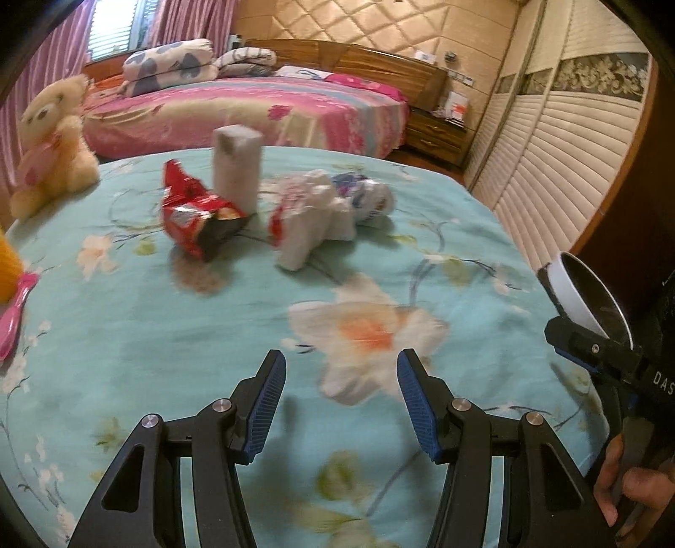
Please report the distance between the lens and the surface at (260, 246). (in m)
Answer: 0.206 m.
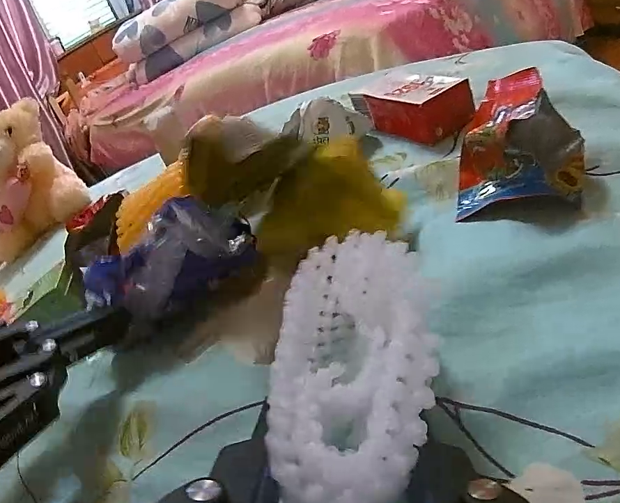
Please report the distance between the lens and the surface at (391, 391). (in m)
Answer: 0.086 m.
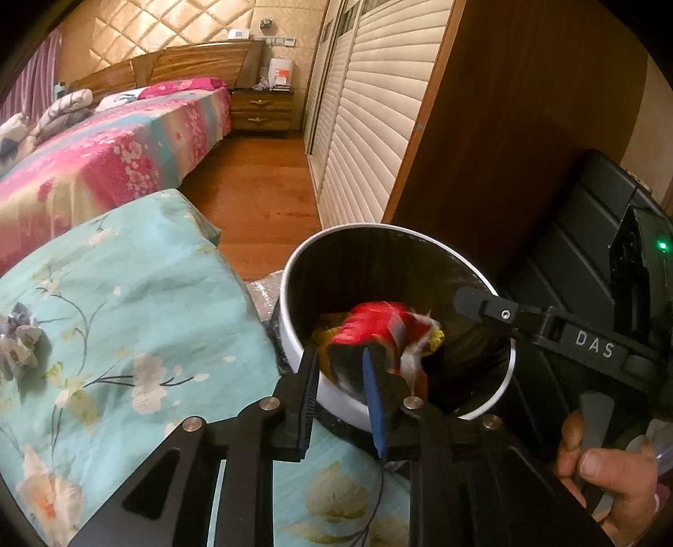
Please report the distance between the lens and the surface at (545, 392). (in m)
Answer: 0.387 m.
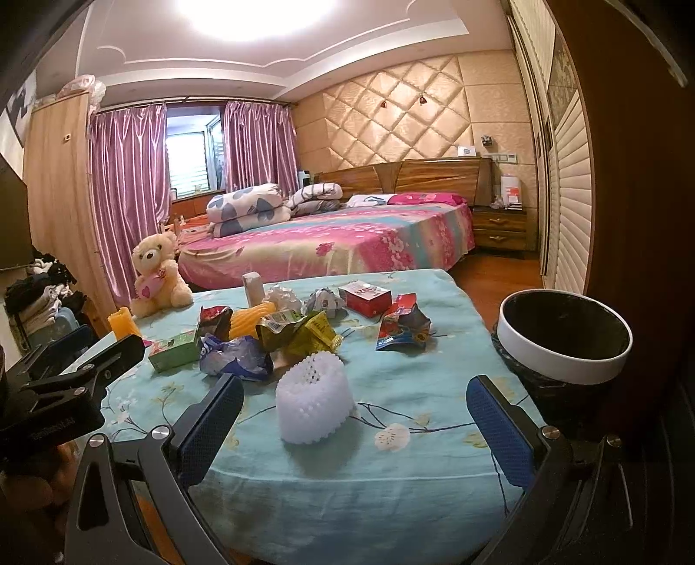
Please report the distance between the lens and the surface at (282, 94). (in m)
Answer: 2.484 m.
